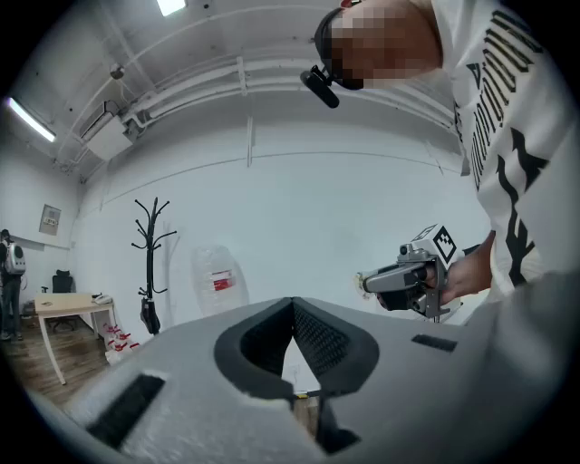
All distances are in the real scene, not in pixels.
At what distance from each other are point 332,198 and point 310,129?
32.26 inches

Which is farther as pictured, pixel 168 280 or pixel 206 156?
pixel 206 156

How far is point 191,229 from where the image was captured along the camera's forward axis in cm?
100.5

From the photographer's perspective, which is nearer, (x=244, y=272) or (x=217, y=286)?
(x=217, y=286)

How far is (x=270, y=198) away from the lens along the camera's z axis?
3.469ft

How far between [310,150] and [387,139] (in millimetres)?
997

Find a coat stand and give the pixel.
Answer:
(151, 264)

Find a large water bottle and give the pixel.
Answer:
[215,279]

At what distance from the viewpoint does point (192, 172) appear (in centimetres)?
112.7

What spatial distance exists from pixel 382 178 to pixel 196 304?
1.957m

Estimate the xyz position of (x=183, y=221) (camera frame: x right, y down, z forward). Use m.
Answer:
(-0.930, -0.080, 1.022)

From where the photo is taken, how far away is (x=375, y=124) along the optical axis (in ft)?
4.132

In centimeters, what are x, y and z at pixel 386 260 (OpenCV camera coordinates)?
(77.2, 23.9, 95.0)

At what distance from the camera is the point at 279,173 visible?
110.8 centimetres

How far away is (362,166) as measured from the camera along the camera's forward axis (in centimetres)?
112.3

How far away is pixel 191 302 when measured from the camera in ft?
2.891

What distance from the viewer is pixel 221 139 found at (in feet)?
3.981

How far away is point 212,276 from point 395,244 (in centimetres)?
135.5

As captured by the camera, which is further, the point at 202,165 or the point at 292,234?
the point at 202,165
